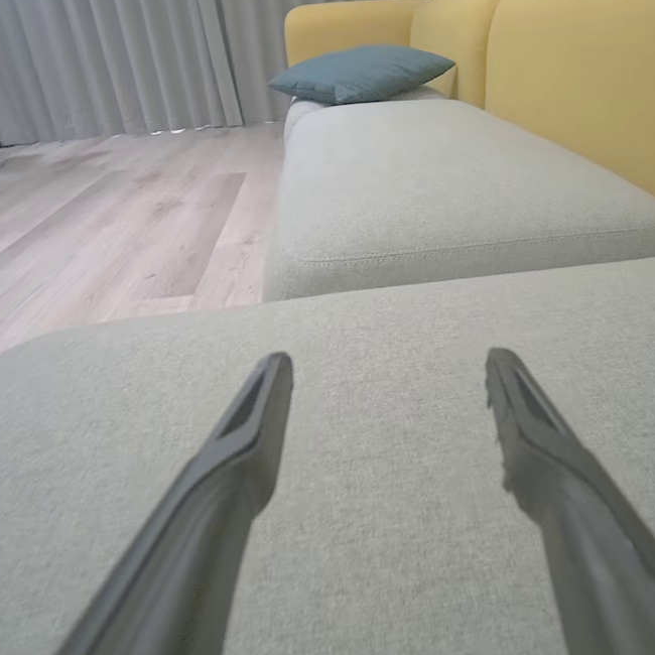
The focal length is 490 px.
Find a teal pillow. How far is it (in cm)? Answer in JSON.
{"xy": [371, 73], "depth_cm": 155.6}
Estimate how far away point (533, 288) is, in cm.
41.1
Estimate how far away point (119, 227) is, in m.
1.740
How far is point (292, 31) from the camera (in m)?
2.520
